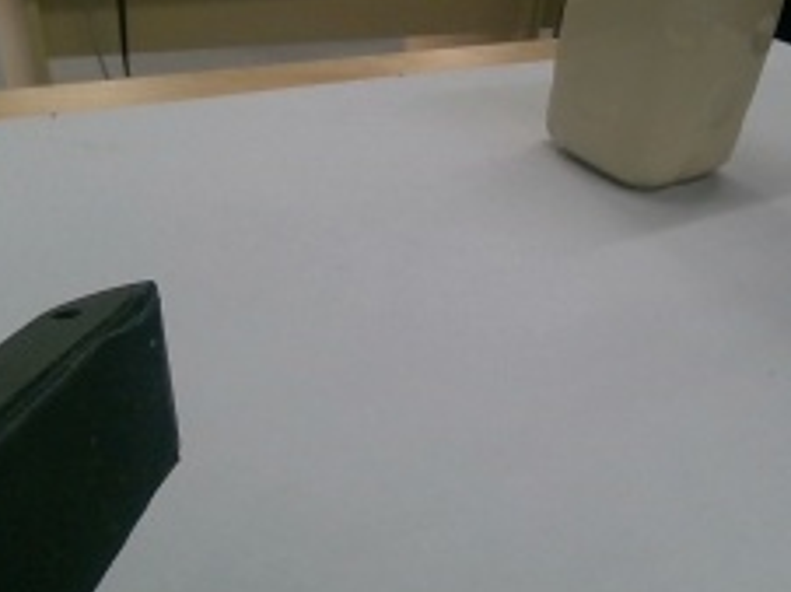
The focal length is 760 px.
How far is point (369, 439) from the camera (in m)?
0.219
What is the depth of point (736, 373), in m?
0.265
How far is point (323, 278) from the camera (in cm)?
28.2
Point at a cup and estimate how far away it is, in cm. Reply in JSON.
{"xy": [670, 47], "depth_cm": 33.3}
